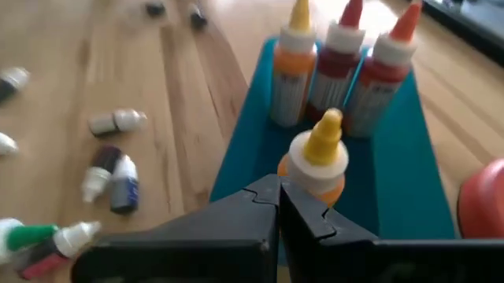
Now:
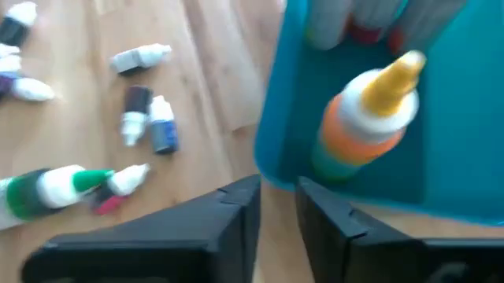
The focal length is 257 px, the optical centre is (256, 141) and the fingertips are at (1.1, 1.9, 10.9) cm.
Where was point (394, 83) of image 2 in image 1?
[325, 132]
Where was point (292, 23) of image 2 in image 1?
[257, 102]
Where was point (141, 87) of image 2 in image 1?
[112, 147]
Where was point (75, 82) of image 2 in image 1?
[46, 139]
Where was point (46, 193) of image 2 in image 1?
out of view
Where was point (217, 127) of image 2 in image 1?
[180, 190]
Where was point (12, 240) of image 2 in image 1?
out of view
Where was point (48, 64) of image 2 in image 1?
[25, 121]
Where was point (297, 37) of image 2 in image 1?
[261, 114]
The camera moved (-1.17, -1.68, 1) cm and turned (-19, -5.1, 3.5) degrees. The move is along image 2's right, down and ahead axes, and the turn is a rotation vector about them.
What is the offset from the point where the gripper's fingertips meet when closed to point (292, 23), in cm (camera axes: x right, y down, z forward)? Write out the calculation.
Same point in image 1: (257, 102)
Lens distortion: small, but there's too little parallax to triangulate reliably
Depth by eye ≈ 20.3 cm
Right of the camera = (x - centre x) * depth / focal length = (292 - 256) * 20.3 / 257 = 2.8 cm
Down from the camera = (y - centre y) * depth / focal length = (23 - 141) * 20.3 / 257 = -9.3 cm
Offset = (right, down, depth) - fingertips = (2.8, -9.3, 20.3) - (1.1, 1.9, 10.9) = (1.7, -11.2, 9.4) cm
Between the fingers? no
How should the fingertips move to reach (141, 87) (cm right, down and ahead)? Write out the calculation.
Same point in image 1: (112, 147)
Lens distortion: small
Corrected for the turn = (112, 147) rotated by (19, 5.1, -3.5) degrees = (134, 69)
Disparity in y = 69 - 87 = -18 px
Pixels from centre = 69 - 141 = -72 px
Depth = (focal length * move down - pixels from centre * move ahead) / disparity = (257 * (-1.68) - (-72) * 1) / (-18) = (-431.76 - (-72)) / (-18) = -359.76 / (-18) = 20.0 cm
Right of the camera ≈ -9.1 cm
Down from the camera ≈ -4.2 cm
Offset = (right, down, depth) - fingertips = (-9.1, -4.2, 20.0) - (1.1, 1.9, 10.9) = (-10.2, -6.1, 9.1) cm
Between the fingers? no
